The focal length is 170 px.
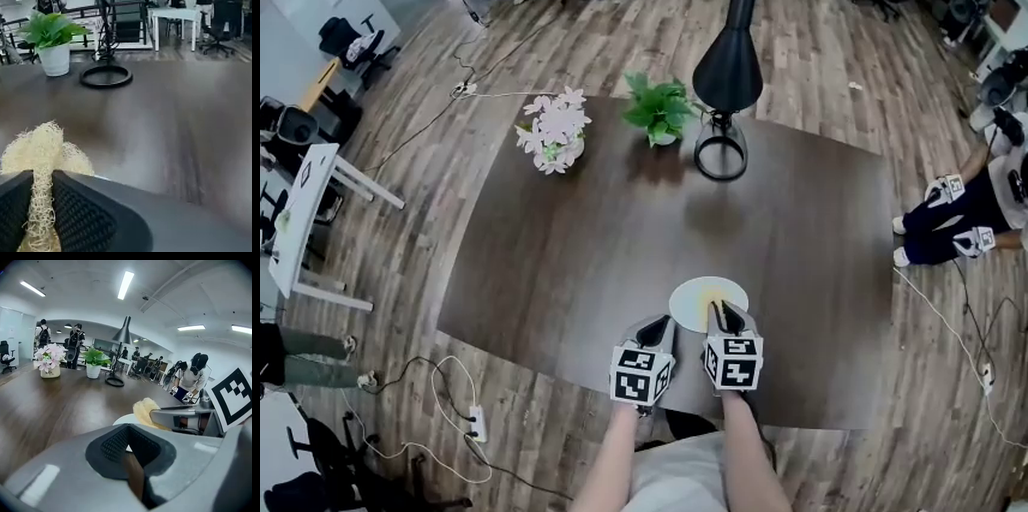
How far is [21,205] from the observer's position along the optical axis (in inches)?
3.55

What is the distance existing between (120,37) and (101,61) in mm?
3270

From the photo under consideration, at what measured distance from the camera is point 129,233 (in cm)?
6.4

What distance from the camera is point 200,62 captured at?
55.8 cm

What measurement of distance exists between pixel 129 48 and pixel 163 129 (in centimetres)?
343.9

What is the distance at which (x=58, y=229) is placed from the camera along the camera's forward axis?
106 mm

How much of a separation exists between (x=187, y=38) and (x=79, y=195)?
4.403m

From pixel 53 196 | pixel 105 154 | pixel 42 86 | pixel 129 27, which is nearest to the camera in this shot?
pixel 53 196

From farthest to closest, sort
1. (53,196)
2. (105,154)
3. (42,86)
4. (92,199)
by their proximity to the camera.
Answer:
(42,86) > (105,154) > (53,196) > (92,199)

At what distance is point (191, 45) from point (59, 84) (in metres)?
3.766

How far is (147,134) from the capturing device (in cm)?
28.2

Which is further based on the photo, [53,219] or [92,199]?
[53,219]

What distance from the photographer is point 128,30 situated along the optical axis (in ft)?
10.803

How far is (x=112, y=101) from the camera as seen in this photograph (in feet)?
1.177

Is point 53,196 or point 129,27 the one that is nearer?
point 53,196

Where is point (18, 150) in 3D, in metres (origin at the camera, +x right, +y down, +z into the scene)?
(-0.074, 0.021, 0.111)

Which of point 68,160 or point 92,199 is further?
point 68,160

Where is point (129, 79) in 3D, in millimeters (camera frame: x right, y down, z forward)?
(12, -114, 449)

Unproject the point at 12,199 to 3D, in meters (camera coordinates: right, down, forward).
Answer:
(-0.055, 0.042, 0.078)

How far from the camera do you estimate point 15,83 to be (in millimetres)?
431

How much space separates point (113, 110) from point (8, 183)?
0.862 ft

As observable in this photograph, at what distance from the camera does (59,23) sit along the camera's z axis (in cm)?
38.4

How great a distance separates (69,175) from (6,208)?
39 mm
